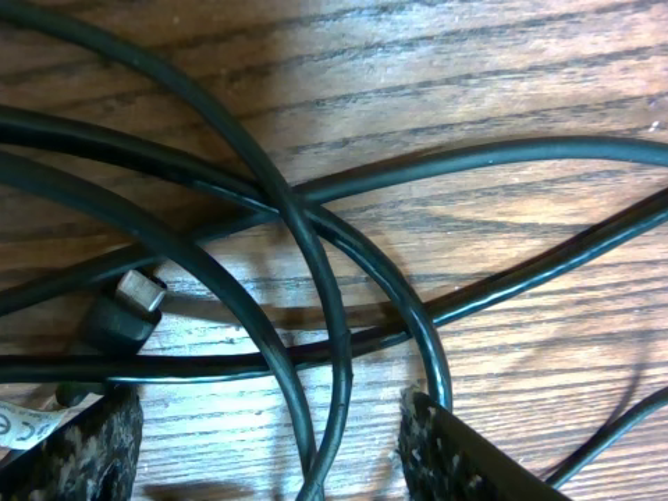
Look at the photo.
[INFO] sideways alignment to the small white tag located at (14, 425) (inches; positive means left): 1.9
